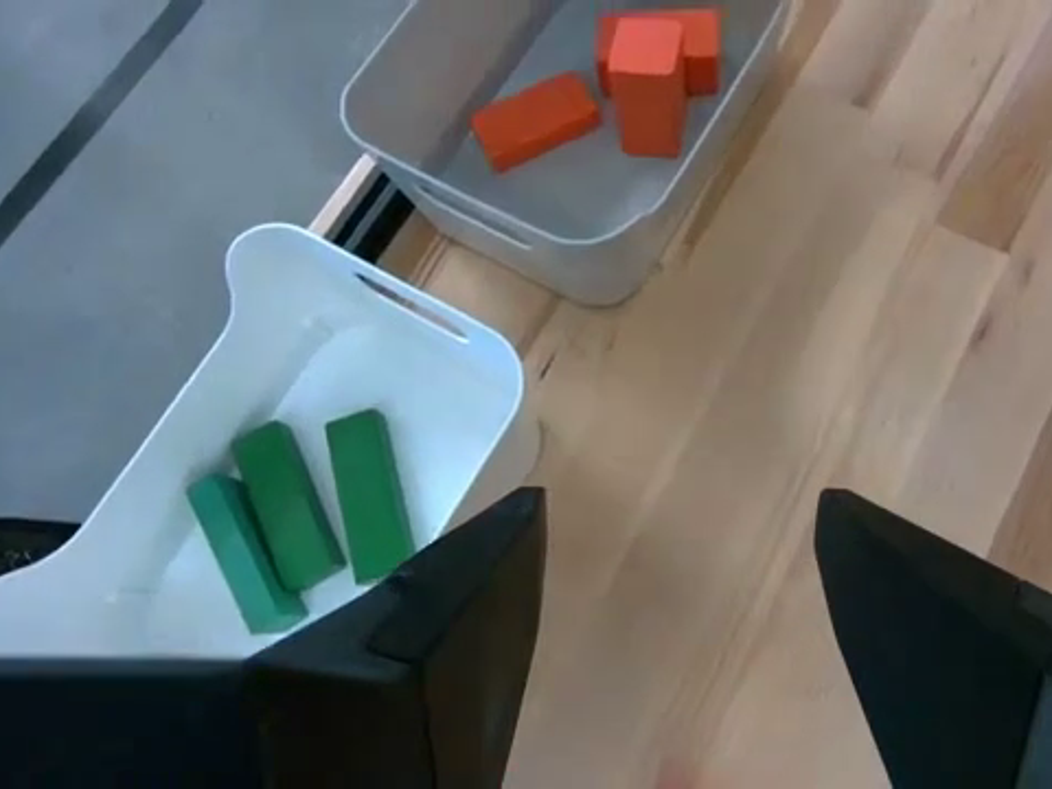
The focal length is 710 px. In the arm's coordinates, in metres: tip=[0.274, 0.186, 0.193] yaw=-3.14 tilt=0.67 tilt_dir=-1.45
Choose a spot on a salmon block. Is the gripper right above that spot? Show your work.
Salmon block: at (544, 117)
Spot straight below the gripper: (703, 592)
Gap right in the image ~ -0.072 m
Gap up in the image ~ 0.230 m
Image right, in the arm's axes = (cos(yaw), sin(yaw)) = (cos(-3.14), sin(-3.14)) = (-1.000, -0.002)
Image up, in the arm's axes = (-sin(yaw), cos(yaw)) = (0.002, -1.000)
Move = gap right * image right + gap up * image up = -0.072 * (-1.000, -0.002) + 0.230 * (0.002, -1.000) = (0.072, -0.230) m
Target = tip + move = (0.274, 0.186) + (0.072, -0.230) = (0.346, -0.044) m
Distance to move = sqrt(0.072**2 + (-0.230)**2) = 0.241 m
Lined up (within 0.02 m)? 0.241 >= 0.02, so no
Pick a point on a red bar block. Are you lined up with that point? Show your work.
Red bar block: at (695, 69)
Spot straight below the gripper: (703, 592)
Gap right in the image ~ 0.005 m
Gap up in the image ~ 0.247 m
Image right, in the arm's axes = (cos(yaw), sin(yaw)) = (cos(-3.14), sin(-3.14)) = (-1.000, -0.002)
Image up, in the arm's axes = (-sin(yaw), cos(yaw)) = (0.002, -1.000)
Move = gap right * image right + gap up * image up = 0.005 * (-1.000, -0.002) + 0.247 * (0.002, -1.000) = (-0.005, -0.247) m
Target = tip + move = (0.274, 0.186) + (-0.005, -0.247) = (0.269, -0.061) m
Distance to move = sqrt((-0.005)**2 + (-0.247)**2) = 0.247 m
Lined up (within 0.02 m)? 0.247 >= 0.02, so no
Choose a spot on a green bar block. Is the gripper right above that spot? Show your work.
Green bar block: at (296, 529)
Spot straight below the gripper: (703, 592)
Gap right in the image ~ -0.175 m
Gap up in the image ~ 0.026 m
Image right, in the arm's axes = (cos(yaw), sin(yaw)) = (cos(-3.14), sin(-3.14)) = (-1.000, -0.002)
Image up, in the arm's axes = (-sin(yaw), cos(yaw)) = (0.002, -1.000)
Move = gap right * image right + gap up * image up = -0.175 * (-1.000, -0.002) + 0.026 * (0.002, -1.000) = (0.175, -0.026) m
Target = tip + move = (0.274, 0.186) + (0.175, -0.026) = (0.449, 0.160) m
Distance to move = sqrt(0.175**2 + (-0.026)**2) = 0.177 m
Lined up (within 0.02 m)? 0.177 >= 0.02, so no
